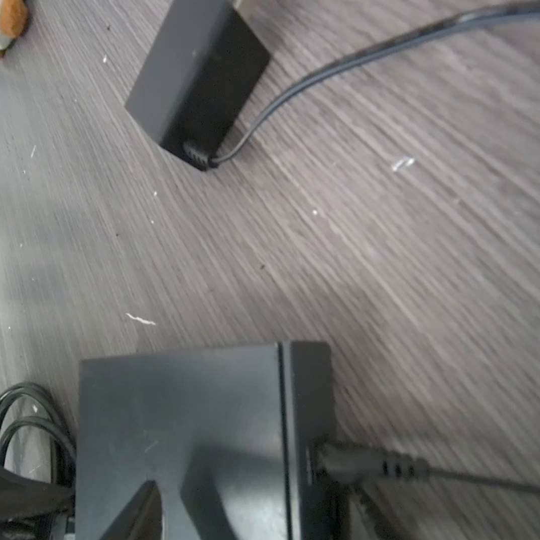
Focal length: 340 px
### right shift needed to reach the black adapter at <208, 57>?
Nope

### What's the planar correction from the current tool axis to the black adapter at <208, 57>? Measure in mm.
14 mm left and 106 mm up

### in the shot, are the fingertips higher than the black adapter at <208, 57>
Nope

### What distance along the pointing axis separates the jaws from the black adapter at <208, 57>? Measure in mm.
77 mm

